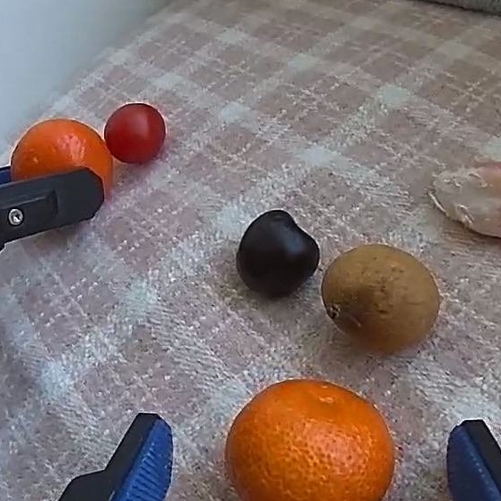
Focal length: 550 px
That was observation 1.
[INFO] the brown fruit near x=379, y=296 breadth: 0.03 metres.
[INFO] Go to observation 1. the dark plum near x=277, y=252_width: 0.02 metres.
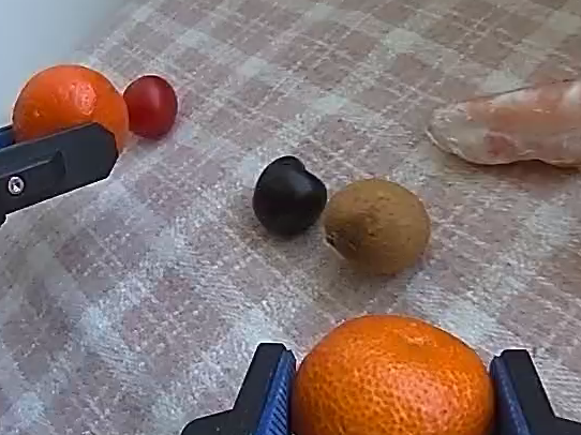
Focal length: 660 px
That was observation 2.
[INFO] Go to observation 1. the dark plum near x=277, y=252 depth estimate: 0.15 metres.
